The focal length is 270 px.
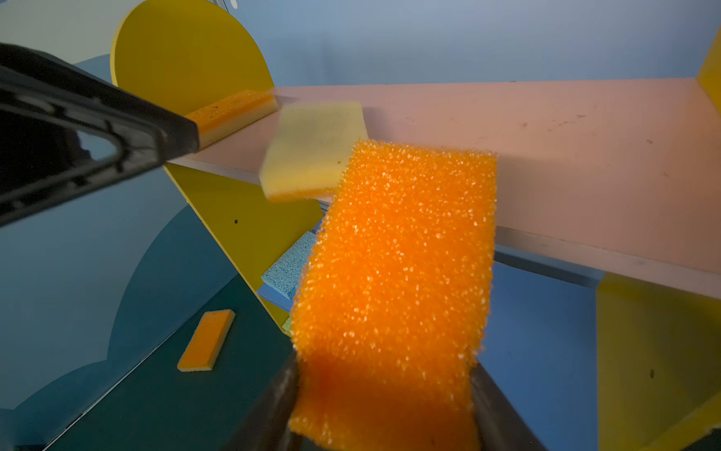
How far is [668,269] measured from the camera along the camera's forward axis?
104 mm

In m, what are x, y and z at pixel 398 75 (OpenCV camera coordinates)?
(0.062, -0.226, 0.423)

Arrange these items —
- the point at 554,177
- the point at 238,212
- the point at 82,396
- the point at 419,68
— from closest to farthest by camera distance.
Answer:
the point at 554,177, the point at 419,68, the point at 238,212, the point at 82,396

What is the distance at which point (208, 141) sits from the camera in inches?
12.00

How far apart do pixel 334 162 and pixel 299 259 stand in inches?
14.38

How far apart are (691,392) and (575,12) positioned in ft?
1.025

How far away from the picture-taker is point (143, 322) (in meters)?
0.681

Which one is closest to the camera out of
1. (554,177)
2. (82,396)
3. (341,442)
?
(341,442)

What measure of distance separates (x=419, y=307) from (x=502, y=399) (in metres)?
0.030

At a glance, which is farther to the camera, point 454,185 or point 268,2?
point 268,2

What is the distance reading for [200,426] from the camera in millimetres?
524

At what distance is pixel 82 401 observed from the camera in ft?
2.094

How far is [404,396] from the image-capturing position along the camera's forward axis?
80mm

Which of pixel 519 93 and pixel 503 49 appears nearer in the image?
pixel 519 93

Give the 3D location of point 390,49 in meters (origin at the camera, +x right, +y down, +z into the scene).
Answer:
(0.047, -0.255, 0.405)

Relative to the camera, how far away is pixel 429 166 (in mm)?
120

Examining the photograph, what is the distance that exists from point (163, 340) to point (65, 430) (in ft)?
0.608

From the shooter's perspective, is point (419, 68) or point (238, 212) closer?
point (419, 68)

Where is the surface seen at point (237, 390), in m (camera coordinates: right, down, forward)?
(-0.228, 0.286, 0.552)

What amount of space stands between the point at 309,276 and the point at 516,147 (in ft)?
0.537

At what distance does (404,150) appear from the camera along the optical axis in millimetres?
128

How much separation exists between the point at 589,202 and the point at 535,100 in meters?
0.131

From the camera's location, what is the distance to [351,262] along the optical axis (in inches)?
3.94
